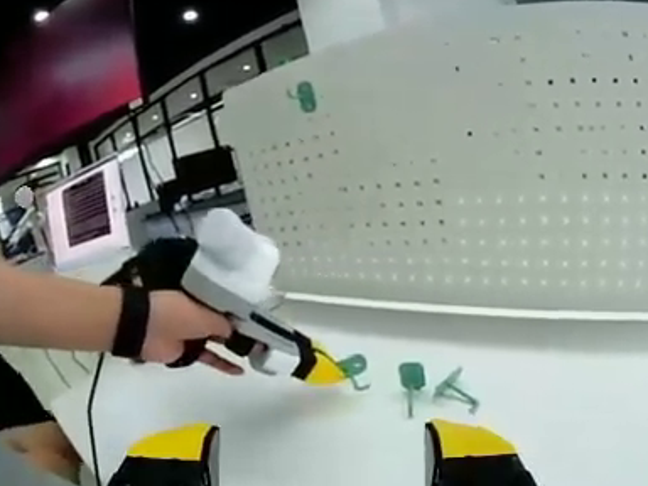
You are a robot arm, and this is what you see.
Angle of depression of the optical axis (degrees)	16 degrees
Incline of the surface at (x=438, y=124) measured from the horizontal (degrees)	90 degrees
